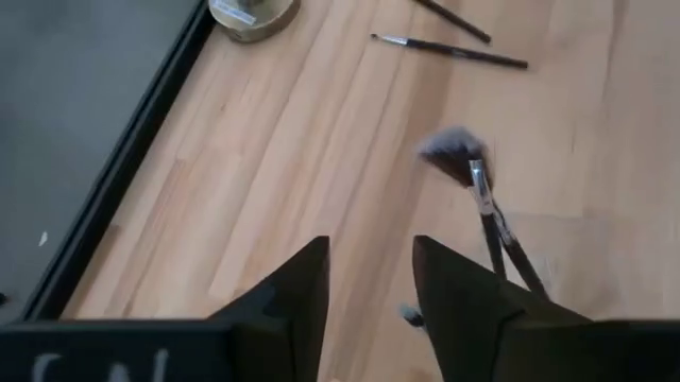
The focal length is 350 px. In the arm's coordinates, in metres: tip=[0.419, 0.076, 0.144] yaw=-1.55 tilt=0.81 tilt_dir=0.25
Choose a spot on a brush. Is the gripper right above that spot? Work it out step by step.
Brush: at (452, 150)
Spot straight below the gripper: (407, 307)
Offset right in the picture ~ 0.044 m
Offset up in the picture ~ 0.117 m
Picture right, in the arm's axes = (cos(yaw), sin(yaw)) = (cos(-1.55), sin(-1.55)) = (0.021, -1.000)
Picture up, in the arm's axes = (-sin(yaw), cos(yaw)) = (1.000, 0.021)
Move = offset right * picture right + offset up * picture up = 0.044 * (0.021, -1.000) + 0.117 * (1.000, 0.021) = (0.118, -0.042) m
Target = tip + move = (0.419, 0.076) + (0.118, -0.042) = (0.537, 0.034) m
Distance to move = sqrt(0.118**2 + (-0.042)**2) = 0.125 m
Lined up (within 0.02 m)? 0.125 >= 0.02, so no
